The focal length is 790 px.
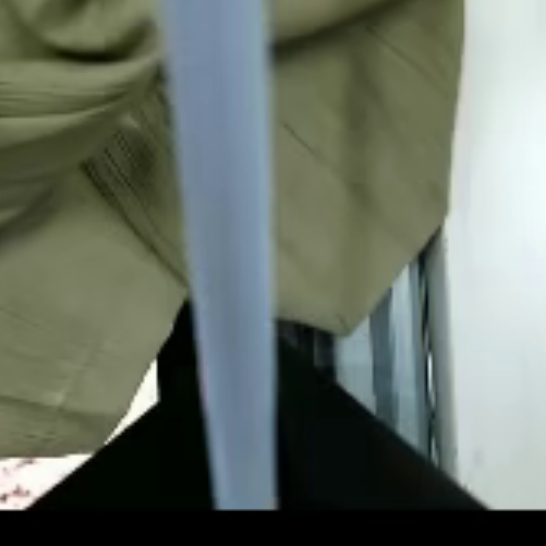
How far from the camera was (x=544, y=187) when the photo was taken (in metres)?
0.30

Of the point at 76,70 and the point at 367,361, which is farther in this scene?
the point at 367,361

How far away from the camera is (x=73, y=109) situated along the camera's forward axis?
19.7cm

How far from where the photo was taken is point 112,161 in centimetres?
24.0

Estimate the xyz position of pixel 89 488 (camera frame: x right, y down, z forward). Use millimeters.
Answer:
(-16, 19, 70)

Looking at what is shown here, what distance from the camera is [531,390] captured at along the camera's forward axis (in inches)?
11.91

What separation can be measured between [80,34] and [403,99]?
0.12 metres

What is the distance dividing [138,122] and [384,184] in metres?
0.09

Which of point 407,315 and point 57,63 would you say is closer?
point 57,63

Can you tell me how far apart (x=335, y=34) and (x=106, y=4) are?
92 millimetres

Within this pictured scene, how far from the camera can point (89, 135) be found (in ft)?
0.66

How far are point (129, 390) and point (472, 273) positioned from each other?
0.13 metres

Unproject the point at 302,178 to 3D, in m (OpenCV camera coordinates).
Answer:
(0.010, -0.032, 0.266)

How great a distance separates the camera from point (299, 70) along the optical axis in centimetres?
26.2

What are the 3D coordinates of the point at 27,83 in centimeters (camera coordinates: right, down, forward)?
(-6.2, -4.8, 19.6)

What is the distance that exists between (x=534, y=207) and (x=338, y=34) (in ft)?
0.33

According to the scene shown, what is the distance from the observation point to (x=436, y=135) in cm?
27.9

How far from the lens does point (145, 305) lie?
0.24 m

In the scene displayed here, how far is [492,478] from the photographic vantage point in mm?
299

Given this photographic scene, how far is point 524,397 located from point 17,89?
21.3cm

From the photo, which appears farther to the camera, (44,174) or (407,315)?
(407,315)
